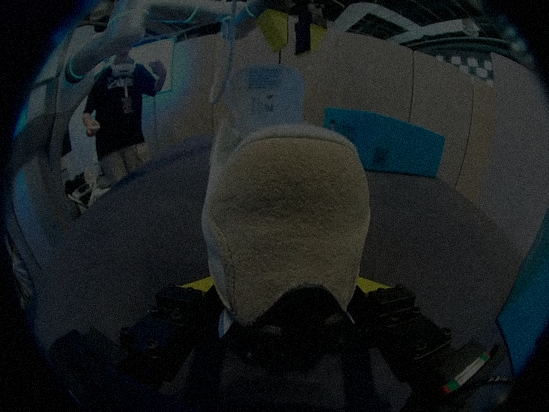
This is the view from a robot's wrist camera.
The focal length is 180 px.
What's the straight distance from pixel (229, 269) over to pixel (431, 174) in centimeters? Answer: 60.7
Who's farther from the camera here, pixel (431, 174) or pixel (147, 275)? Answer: pixel (431, 174)
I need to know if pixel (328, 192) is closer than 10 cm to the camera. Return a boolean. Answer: True
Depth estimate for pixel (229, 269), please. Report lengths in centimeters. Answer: 6.6
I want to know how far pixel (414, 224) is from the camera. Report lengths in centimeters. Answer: 21.6
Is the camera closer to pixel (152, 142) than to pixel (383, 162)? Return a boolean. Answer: False
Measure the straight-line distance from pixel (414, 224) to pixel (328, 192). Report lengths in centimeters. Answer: 23.3
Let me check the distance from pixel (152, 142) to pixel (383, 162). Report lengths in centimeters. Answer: 221.0
